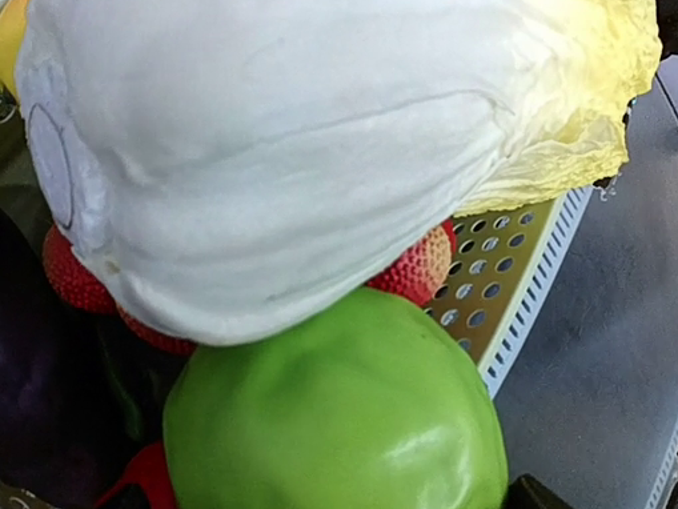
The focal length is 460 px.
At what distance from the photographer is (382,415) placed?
0.243 ft

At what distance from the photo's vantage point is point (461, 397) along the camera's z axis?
8.2 cm

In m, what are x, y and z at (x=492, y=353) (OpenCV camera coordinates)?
(0.058, 0.037, 0.165)

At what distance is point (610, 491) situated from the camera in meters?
0.344

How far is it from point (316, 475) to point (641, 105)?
1.921ft

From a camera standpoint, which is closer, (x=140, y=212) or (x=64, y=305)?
(x=140, y=212)

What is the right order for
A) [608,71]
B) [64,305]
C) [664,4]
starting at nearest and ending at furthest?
[608,71], [64,305], [664,4]

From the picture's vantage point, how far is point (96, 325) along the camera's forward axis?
0.480 feet

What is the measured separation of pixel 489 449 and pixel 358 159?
0.063 metres

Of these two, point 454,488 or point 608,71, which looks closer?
point 454,488

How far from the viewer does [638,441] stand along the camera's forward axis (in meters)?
0.375

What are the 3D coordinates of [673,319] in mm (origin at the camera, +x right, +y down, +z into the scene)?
(395, 73, 437)

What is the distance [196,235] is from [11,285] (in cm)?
10.0

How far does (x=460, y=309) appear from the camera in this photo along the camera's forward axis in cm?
19.1

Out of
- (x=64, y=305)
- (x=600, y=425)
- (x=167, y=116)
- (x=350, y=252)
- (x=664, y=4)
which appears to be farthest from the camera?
(x=600, y=425)

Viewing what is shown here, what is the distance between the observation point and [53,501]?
11.8cm

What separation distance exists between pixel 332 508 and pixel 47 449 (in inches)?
3.88

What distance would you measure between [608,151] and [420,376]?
0.096 m

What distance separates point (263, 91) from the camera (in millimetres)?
44

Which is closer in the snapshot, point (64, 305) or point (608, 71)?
point (608, 71)

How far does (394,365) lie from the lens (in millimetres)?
80

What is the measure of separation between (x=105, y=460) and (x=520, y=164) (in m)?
0.152

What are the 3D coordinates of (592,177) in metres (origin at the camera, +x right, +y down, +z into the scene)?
(0.081, -0.025, 0.130)
